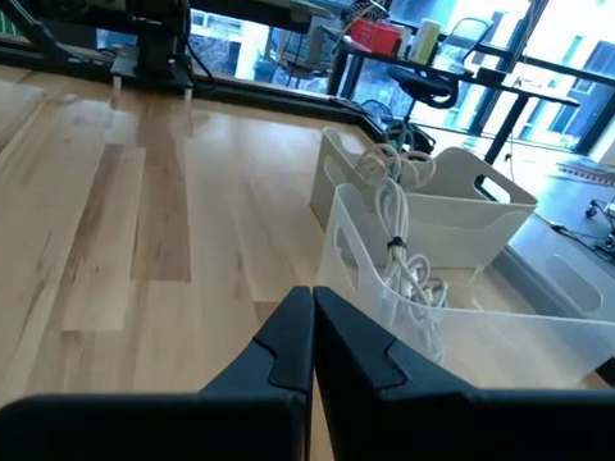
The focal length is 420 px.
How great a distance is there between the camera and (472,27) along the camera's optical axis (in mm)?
3544

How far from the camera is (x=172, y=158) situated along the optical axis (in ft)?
1.530

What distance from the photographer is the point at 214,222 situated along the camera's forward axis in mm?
381

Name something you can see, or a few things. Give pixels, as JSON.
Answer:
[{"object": "white cable", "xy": [408, 272]}]

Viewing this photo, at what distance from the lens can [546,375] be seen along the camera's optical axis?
28.9 cm

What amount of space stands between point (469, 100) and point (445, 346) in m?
4.418

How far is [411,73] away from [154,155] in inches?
109.70

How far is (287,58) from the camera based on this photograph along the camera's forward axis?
2803 millimetres

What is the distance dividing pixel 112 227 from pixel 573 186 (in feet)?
14.361

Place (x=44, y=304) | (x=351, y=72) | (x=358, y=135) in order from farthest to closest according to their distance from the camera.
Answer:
(x=351, y=72), (x=358, y=135), (x=44, y=304)

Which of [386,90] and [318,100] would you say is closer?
[318,100]

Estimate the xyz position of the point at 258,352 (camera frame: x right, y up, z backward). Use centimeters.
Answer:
(-0.8, -2.0, -6.8)

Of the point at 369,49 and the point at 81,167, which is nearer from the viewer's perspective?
the point at 81,167

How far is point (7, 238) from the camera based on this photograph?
28.6 cm

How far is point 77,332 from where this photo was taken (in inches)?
9.49

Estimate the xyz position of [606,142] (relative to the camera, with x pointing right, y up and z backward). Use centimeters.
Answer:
(298.3, 87.9, -434.0)

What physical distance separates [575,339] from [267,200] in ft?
0.960

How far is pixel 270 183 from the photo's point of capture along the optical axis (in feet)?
1.572
